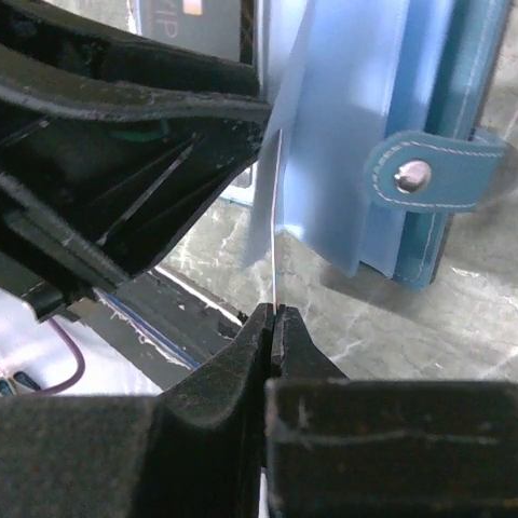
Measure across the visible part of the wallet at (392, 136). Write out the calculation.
Real size ~ 7.9 cm
Endpoints: (269, 123), (506, 149)
Apparent size = sqrt((506 - 269)**2 + (149 - 123)**2) = 238 px
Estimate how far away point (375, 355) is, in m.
0.206
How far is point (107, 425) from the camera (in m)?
0.032
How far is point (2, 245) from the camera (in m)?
0.121
